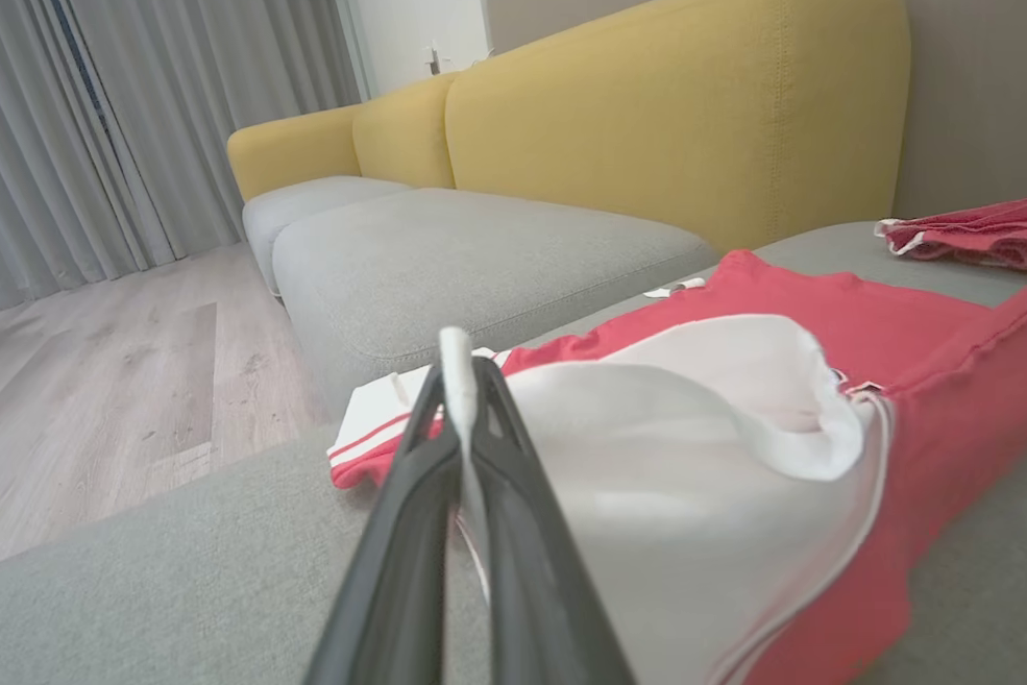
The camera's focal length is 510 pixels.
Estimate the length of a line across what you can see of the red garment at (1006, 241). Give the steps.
Physical size ≈ 5.0 cm
Endpoints: (999, 203), (1011, 267)
Size in pixels = √((1011 − 999)² + (267 − 203)²) = 65 px
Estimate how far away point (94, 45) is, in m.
2.811
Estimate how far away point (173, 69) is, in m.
3.001
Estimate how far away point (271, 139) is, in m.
2.498
